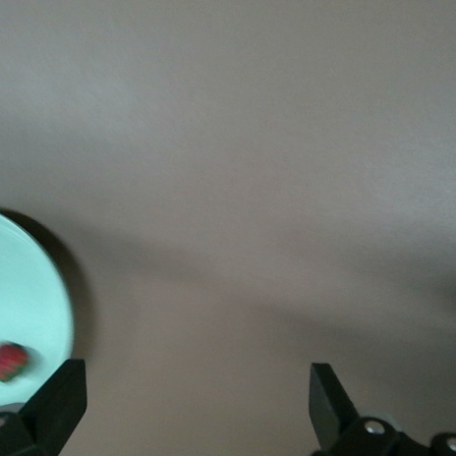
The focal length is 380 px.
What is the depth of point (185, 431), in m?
0.356
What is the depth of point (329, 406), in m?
0.121
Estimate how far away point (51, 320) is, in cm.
34.3
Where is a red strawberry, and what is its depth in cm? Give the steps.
Location: (13, 358)
Endpoints: (7, 380), (15, 343)
Size in the image = sqrt((15 - 7)**2 + (380 - 343)**2) = 38 px
True size ~ 3.3 cm
Distance from the camera = focal length * true size / size in the image = 380 * 3.3 / 38 = 33.0 cm
